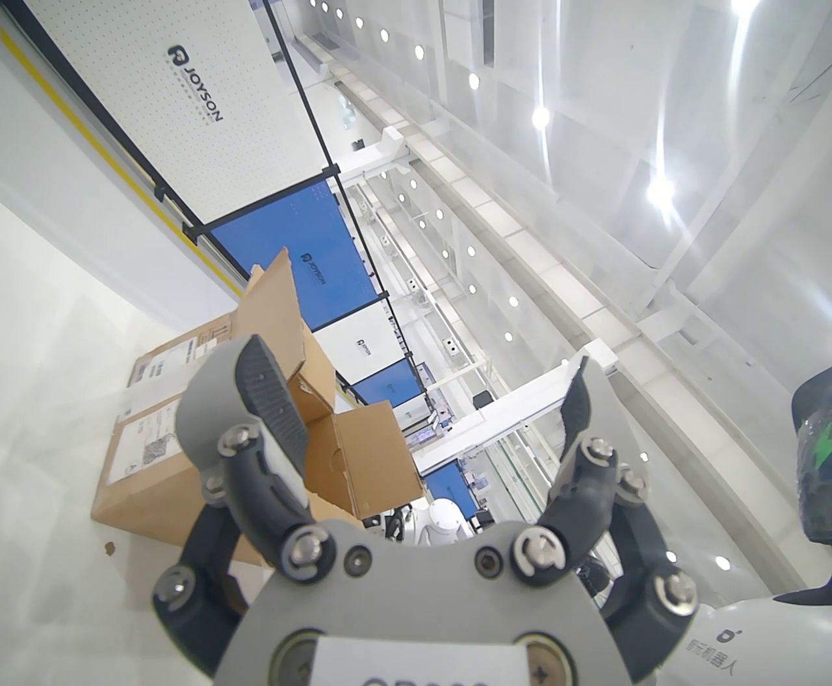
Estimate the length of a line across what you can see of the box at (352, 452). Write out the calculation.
Real span: about 20.1 cm
Opposite edges: (338, 414), (375, 514)
Apparent span = sqrt((375 - 338)^2 + (514 - 414)^2) = 107 px
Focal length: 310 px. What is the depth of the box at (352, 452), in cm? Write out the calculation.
Distance from the camera = focal length * real span / apparent span = 310 * 20.1 / 107 = 58.2 cm
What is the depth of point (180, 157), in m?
1.839
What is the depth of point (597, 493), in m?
0.070
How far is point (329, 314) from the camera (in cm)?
348.4
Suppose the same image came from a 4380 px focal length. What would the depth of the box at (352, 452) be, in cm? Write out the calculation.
Distance from the camera = focal length * real span / apparent span = 4380 * 20.1 / 107 = 822.8 cm
